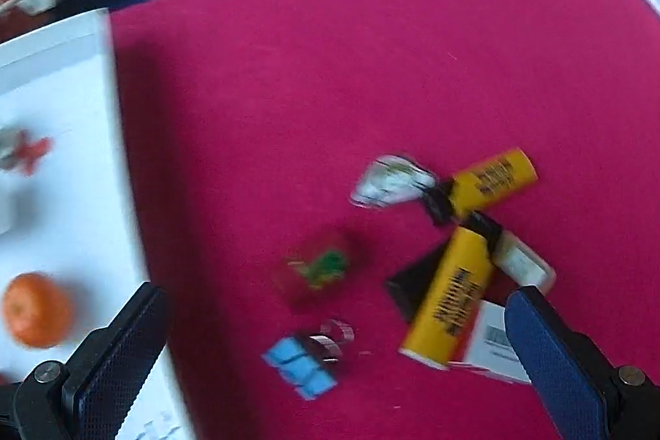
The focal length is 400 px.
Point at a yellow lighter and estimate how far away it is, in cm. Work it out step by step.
Location: (482, 185)
Edge pixels: (469, 167), (489, 205)
Span in the image = √((489 − 469)² + (205 − 167)²) = 43 px
Actual span ≈ 2.5 cm
Distance from the camera = focal length × actual span / span in the image = 400 × 2.5 / 43 = 23.3 cm
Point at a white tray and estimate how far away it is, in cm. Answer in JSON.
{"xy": [48, 82], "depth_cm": 22.4}
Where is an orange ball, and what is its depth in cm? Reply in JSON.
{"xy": [37, 311], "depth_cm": 14.7}
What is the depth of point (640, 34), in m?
0.343
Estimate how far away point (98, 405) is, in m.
0.062
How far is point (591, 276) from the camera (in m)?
0.222
